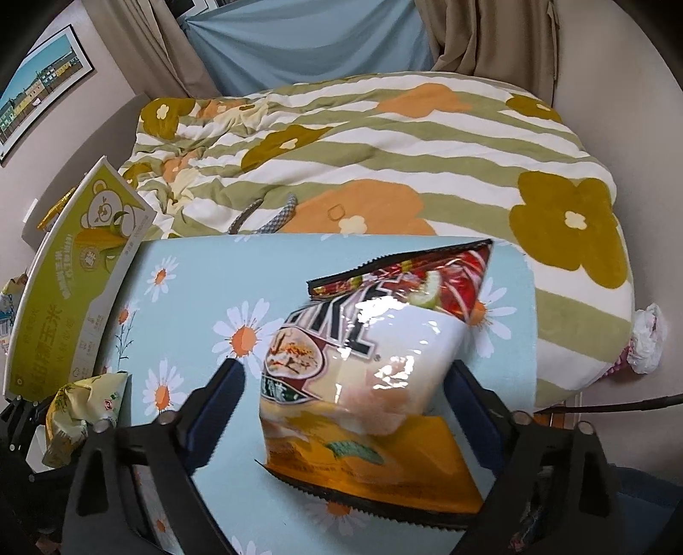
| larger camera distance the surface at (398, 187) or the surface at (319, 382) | surface at (398, 187) |
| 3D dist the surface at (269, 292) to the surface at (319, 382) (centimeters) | 12.2 |
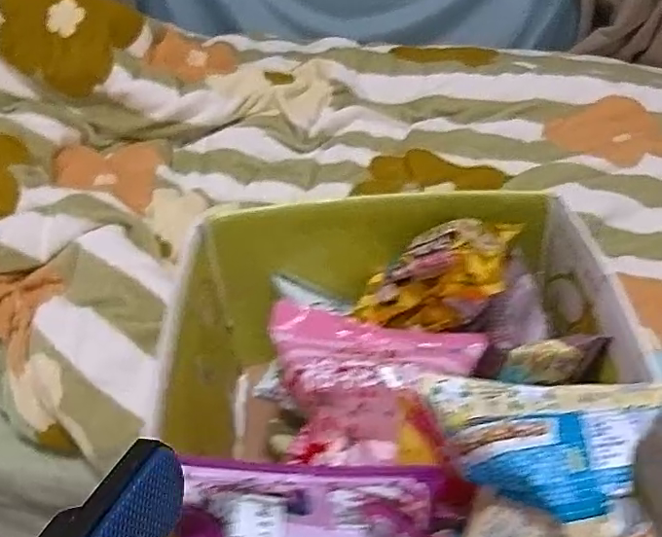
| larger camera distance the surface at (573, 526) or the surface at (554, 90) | surface at (554, 90) |
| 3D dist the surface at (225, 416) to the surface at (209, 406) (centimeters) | 3.0 |
